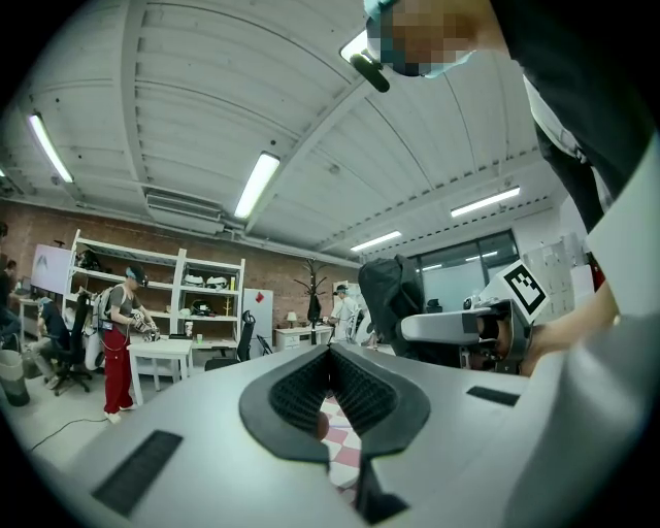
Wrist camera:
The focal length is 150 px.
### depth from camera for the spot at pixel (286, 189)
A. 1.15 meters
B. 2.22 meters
B

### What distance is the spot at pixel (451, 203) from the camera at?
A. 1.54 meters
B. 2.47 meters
B

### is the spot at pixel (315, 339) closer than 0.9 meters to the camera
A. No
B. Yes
A

